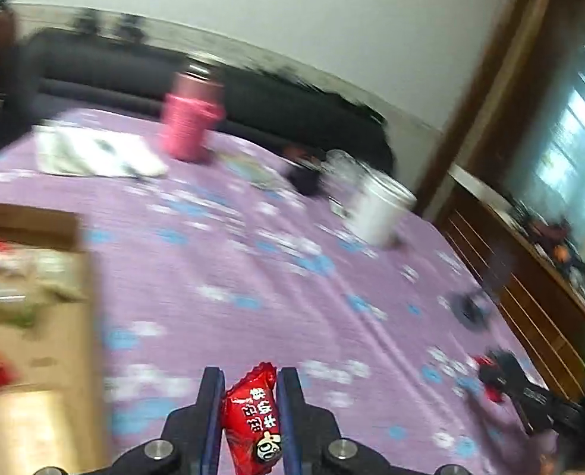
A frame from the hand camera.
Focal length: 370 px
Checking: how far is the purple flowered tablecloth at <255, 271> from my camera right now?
~40.0 centimeters

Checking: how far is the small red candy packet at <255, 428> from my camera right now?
~9.9 centimeters

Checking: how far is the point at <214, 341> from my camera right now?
~29.3 centimeters

